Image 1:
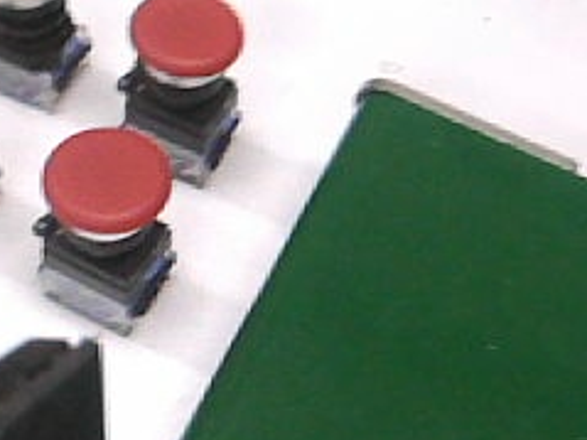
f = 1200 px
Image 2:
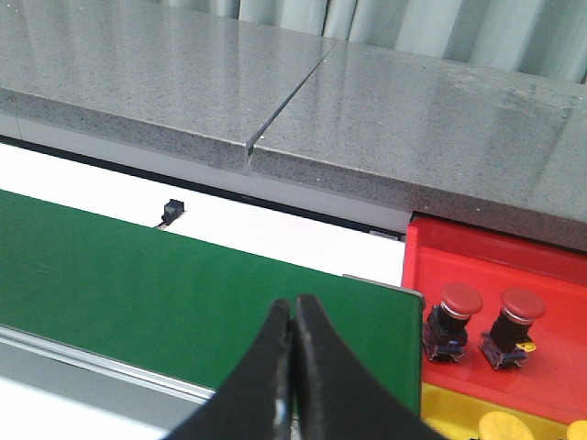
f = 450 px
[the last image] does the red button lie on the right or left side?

Right.

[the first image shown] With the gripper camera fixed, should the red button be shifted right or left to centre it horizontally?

Right.

